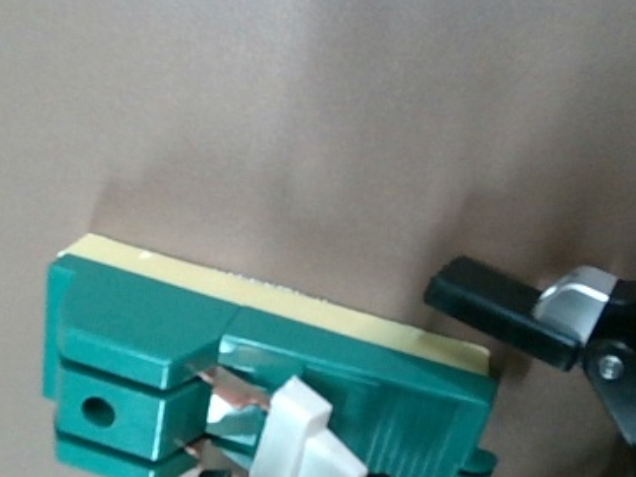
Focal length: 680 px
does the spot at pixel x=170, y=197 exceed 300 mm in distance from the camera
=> no
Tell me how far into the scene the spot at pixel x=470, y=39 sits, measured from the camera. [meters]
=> Roughly 0.160 m.
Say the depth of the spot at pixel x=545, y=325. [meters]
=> I'd estimate 0.145 m.
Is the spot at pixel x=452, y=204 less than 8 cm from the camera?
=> no
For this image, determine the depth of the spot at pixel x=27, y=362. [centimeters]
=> The depth is 21.3 cm.
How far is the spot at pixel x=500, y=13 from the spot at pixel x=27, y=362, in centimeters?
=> roughly 17.1 cm
